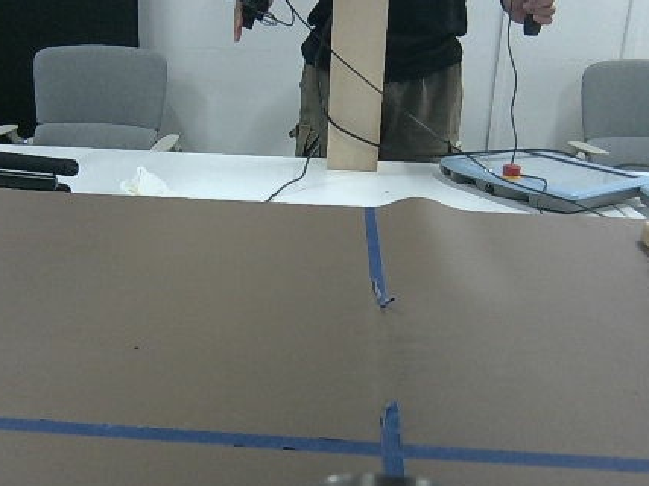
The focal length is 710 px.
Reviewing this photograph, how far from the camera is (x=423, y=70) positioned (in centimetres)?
160.4

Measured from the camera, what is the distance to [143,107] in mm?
2266

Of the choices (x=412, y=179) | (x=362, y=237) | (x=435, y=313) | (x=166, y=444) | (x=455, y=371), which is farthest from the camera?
(x=412, y=179)

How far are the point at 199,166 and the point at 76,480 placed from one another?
3.386ft

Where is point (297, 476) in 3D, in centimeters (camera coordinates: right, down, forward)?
(-1.2, 10.2, 30.5)

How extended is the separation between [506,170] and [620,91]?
1437 mm

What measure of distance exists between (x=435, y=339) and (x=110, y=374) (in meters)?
0.19

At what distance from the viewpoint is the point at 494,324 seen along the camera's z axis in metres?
0.46

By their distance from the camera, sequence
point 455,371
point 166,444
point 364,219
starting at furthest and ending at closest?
point 364,219, point 455,371, point 166,444

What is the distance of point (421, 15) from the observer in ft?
5.07

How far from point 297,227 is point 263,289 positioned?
0.15m

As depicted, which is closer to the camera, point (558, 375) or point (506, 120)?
point (558, 375)

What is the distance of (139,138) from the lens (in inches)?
88.16

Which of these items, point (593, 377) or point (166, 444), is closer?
point (166, 444)

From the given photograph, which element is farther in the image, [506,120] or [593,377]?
[506,120]

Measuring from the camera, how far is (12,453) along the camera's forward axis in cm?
31.0

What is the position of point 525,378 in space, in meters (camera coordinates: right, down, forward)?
(0.111, 0.076, 0.396)

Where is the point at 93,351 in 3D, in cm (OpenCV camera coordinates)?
(-13.4, 6.3, 40.3)

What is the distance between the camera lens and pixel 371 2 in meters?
1.21

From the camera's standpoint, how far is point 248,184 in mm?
1182

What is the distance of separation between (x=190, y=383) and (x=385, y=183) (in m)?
0.88

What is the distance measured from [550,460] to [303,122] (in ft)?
4.88

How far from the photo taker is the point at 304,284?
0.51 m
